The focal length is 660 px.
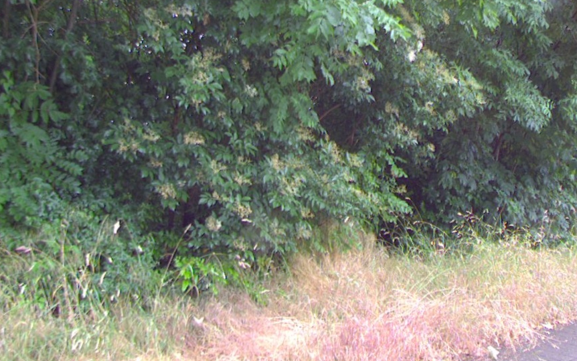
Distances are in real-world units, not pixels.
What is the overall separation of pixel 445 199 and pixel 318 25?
5.28m

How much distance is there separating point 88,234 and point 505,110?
4.45m

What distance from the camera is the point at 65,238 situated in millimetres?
4407

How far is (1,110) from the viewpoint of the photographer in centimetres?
423

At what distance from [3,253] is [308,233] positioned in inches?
96.9

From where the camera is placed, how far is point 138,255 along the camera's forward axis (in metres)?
5.43

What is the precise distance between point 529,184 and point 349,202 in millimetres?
3600

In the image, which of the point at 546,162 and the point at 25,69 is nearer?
the point at 25,69

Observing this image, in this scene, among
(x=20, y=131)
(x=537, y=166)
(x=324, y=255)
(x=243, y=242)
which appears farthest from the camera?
(x=537, y=166)

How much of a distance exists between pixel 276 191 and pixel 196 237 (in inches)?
36.9

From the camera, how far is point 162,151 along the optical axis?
15.6 ft

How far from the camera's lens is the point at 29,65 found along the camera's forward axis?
433 cm

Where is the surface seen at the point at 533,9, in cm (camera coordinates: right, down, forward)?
(249, -167, 674)

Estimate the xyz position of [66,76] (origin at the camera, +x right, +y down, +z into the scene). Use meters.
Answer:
(-1.48, -0.67, 4.39)

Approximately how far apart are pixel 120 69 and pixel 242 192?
48.9 inches

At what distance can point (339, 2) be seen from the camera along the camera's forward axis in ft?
11.3

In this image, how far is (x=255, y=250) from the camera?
5.51 metres

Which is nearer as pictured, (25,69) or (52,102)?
(25,69)

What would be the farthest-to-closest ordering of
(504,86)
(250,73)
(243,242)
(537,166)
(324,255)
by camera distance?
(537,166)
(504,86)
(324,255)
(250,73)
(243,242)

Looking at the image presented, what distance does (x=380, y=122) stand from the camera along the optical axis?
20.3 feet

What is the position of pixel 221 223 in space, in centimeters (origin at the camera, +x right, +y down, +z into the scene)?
(-49, 30, 488)

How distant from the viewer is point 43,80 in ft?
15.3

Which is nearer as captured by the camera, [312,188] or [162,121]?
[162,121]
